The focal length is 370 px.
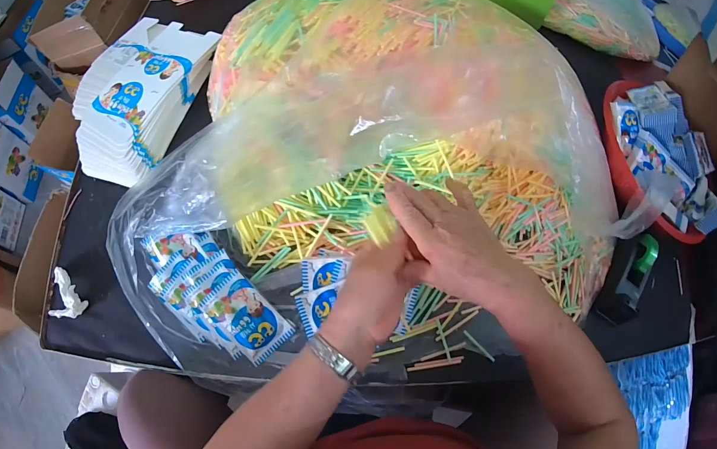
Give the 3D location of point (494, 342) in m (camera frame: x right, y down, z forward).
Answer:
(0.177, 0.146, 0.431)

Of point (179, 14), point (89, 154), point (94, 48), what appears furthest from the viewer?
point (94, 48)

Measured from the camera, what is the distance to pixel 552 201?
1.510 feet

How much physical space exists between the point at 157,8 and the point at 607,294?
1.031 m

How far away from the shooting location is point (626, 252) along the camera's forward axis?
1.399 feet

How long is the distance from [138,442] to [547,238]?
57.8cm

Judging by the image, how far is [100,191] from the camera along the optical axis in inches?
19.09

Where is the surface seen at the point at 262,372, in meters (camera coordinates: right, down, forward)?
(-0.112, 0.178, 0.406)

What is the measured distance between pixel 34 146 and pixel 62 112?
0.140 meters

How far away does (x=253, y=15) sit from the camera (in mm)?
449

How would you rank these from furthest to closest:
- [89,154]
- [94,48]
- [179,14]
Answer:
[94,48] > [179,14] > [89,154]

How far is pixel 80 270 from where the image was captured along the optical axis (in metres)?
0.427

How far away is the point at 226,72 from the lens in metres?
0.452

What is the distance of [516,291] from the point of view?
0.978ft

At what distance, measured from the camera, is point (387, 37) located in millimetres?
442

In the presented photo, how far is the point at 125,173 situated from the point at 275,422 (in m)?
0.429

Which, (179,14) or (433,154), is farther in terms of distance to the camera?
(179,14)

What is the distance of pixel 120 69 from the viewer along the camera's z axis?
52.2 centimetres

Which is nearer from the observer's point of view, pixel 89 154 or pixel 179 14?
pixel 89 154

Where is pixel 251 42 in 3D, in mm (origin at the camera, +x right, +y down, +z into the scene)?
(-136, -246, 435)

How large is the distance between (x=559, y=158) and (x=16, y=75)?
1.743m

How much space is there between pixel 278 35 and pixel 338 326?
1.229 feet
